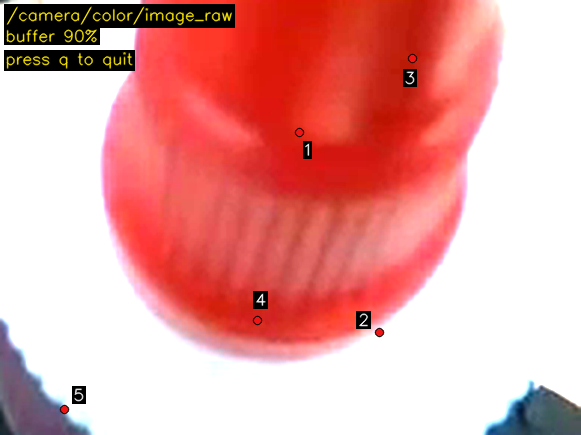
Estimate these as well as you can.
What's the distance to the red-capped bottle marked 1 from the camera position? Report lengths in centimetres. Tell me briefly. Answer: The red-capped bottle marked 1 sits about 4.9cm away.
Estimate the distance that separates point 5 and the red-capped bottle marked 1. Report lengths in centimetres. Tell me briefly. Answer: Roughly 2.5cm in a straight line.
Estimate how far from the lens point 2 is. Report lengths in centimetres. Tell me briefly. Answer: It's 6.3cm away.
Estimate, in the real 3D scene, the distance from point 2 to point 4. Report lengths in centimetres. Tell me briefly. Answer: Best guess: 0.8cm.
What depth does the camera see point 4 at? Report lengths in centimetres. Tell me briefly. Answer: About 5.9cm from the camera.
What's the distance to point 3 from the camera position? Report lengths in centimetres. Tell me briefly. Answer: 4.8cm from the camera.
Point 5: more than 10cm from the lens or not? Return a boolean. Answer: false
